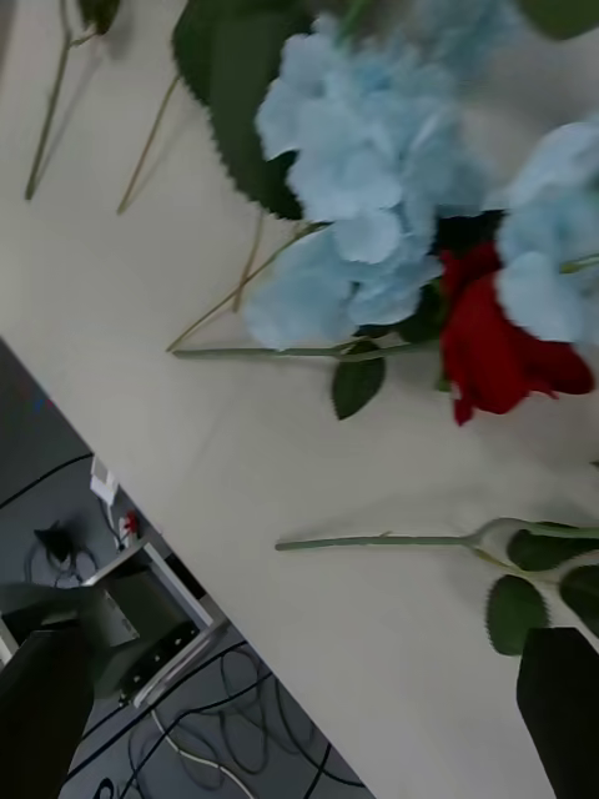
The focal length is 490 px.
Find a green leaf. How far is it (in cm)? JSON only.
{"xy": [511, 608], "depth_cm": 26.1}
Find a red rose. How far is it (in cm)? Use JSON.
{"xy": [481, 353], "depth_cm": 22.3}
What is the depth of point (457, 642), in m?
0.32
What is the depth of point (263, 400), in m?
0.38
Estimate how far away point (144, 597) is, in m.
0.70
